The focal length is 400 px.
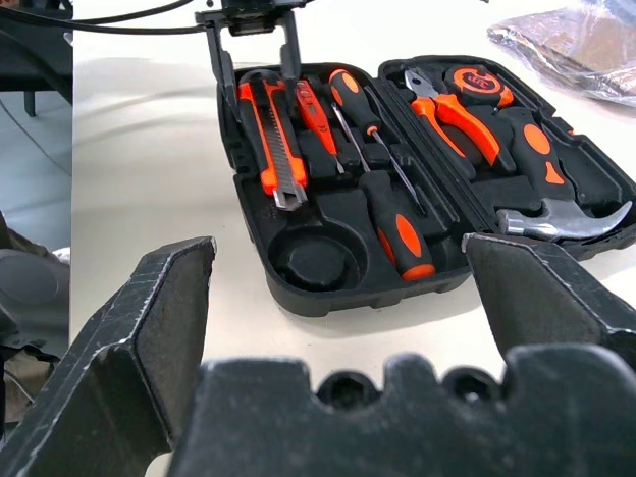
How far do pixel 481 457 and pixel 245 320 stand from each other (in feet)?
0.619

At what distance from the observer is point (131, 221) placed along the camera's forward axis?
0.837 ft

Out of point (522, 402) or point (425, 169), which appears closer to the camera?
point (522, 402)

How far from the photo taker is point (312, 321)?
224mm

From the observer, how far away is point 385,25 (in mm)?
492

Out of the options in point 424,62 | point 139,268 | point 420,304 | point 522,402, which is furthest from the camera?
point 424,62

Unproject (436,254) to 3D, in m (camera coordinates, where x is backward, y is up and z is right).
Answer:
(-0.252, -0.010, 0.074)

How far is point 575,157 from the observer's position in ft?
1.017

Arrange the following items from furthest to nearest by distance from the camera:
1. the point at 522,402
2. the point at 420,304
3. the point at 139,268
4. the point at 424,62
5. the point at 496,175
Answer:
the point at 424,62, the point at 496,175, the point at 420,304, the point at 139,268, the point at 522,402

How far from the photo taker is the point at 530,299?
0.074 meters

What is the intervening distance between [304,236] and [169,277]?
174mm

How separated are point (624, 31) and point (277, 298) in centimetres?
52.5

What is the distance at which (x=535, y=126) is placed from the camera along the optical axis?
32.4 cm

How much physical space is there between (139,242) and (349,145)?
157 millimetres

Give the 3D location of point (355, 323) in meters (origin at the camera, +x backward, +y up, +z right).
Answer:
(-0.227, -0.048, 0.021)

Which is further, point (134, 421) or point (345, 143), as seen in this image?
point (345, 143)

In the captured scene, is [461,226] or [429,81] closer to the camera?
[461,226]

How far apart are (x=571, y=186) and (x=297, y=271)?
209 millimetres

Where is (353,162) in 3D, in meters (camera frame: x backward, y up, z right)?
(-0.282, 0.053, 0.025)

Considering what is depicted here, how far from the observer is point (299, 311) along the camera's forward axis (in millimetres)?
218

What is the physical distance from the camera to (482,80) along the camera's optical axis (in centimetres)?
36.9

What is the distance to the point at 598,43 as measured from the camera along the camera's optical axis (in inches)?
17.60

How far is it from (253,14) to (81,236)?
18.2 cm
